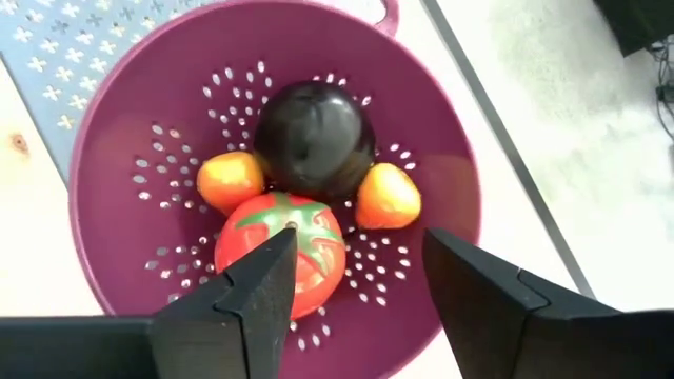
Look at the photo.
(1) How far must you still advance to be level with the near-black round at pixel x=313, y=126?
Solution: 39mm
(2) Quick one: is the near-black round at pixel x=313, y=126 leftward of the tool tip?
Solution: yep
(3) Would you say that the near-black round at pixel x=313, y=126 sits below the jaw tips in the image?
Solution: nope
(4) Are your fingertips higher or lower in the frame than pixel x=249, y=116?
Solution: lower
